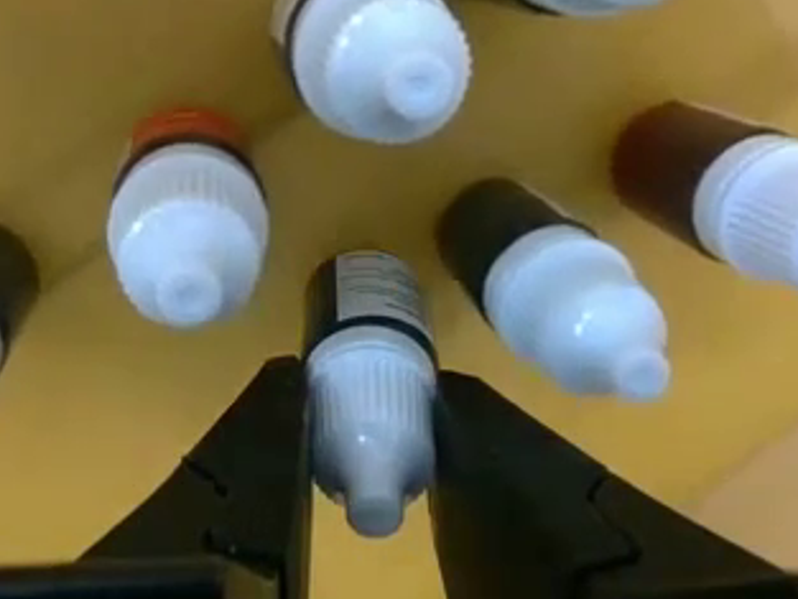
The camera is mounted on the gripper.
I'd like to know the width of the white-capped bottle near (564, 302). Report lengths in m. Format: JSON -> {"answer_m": 0.017}
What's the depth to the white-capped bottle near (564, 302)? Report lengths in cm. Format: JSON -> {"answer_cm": 9.4}
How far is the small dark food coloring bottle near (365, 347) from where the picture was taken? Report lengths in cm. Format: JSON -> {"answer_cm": 10.2}
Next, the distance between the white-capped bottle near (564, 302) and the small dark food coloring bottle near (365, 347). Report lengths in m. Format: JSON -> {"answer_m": 0.024}
